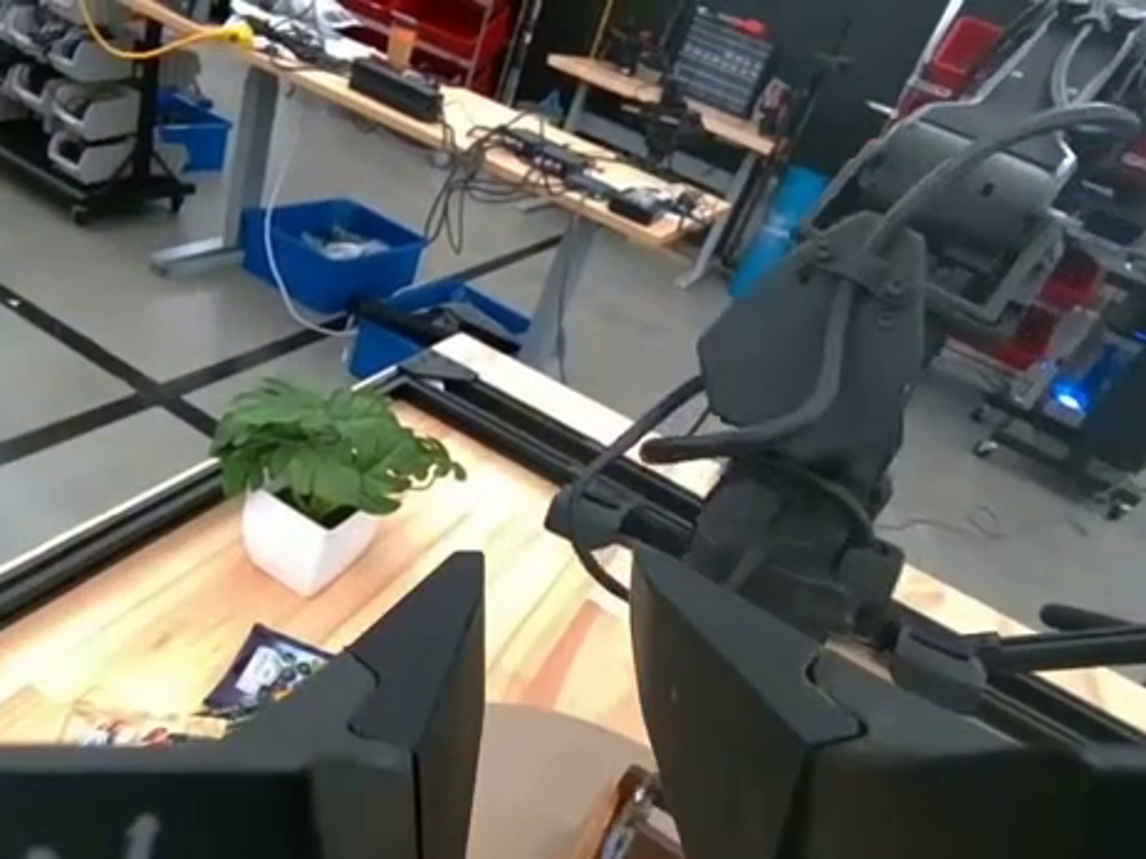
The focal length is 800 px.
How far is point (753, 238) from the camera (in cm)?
405.7
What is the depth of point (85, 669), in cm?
42.8
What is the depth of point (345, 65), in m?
2.268
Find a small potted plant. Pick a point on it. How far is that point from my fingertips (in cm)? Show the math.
Where the fingertips would meet: pixel (563, 593), depth ≈ 11.0 cm
Small potted plant: pixel (320, 454), depth ≈ 45.5 cm
Forward = object depth − fingertip depth = 45.5 − 11.0 = 34.5 cm
Right of the fingertips ≈ -10.6 cm
Down from the fingertips ≈ -1.8 cm
Total distance = √(forward² + right² + down²) = √(34.5² + (-10.6)² + (-1.8)²) = 36.1 cm
